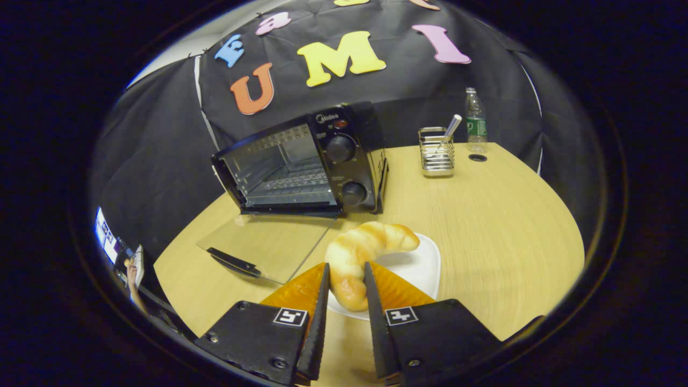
nearer item, the white plate at (416, 266) vs the surface at (344, 253)	The surface at (344, 253).
farther object (the surface at (282, 74) | the croissant at (360, 253))	The surface at (282, 74).
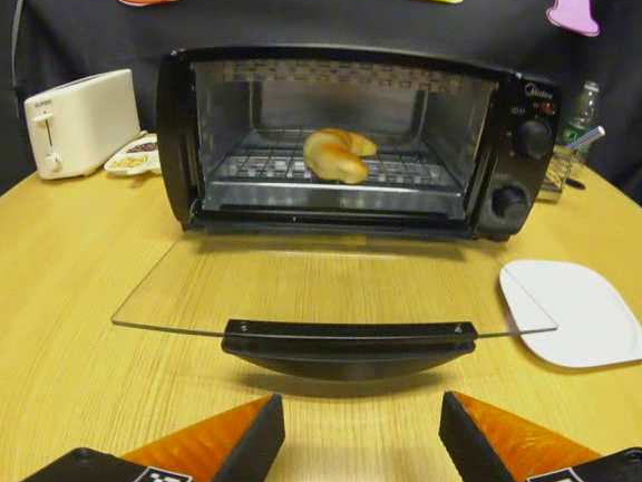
nearer item, the surface at (305, 23) vs the small patterned dish at (134, 158)	The small patterned dish at (134, 158).
farther object (the surface at (178, 188) | the white toaster at (81, 122))	The white toaster at (81, 122).
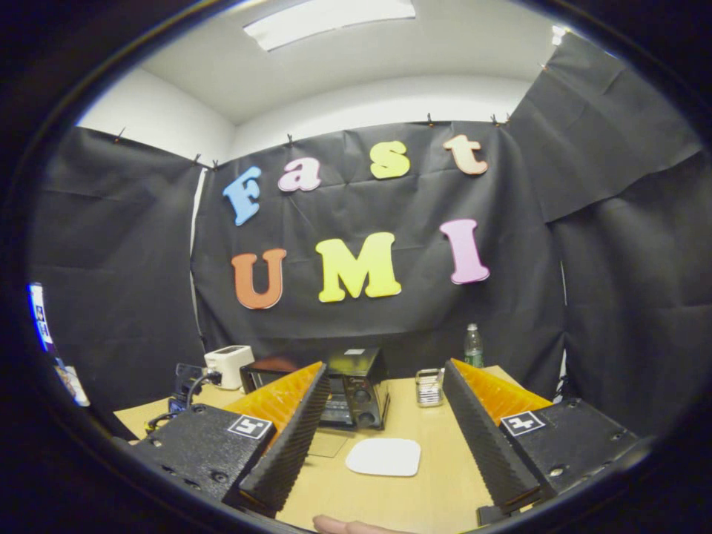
nearer item, the surface at (546, 274) vs the surface at (226, 415)	The surface at (226, 415).
farther object (the surface at (257, 190) | the surface at (289, 342))	The surface at (257, 190).
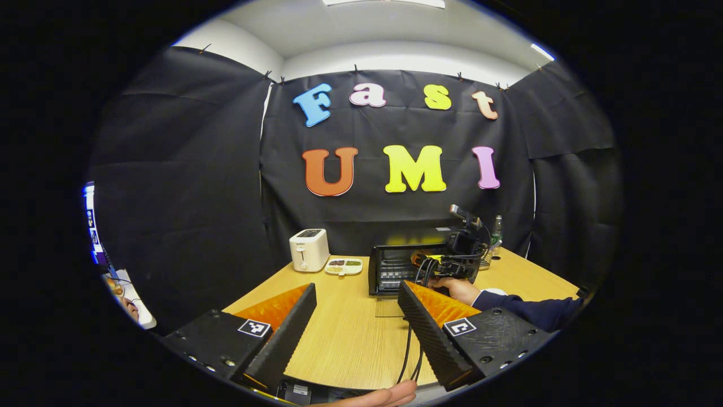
nearer item, the surface at (454, 292) vs the surface at (368, 133)	The surface at (454, 292).
farther object (the surface at (225, 134) | the surface at (296, 114))	The surface at (296, 114).
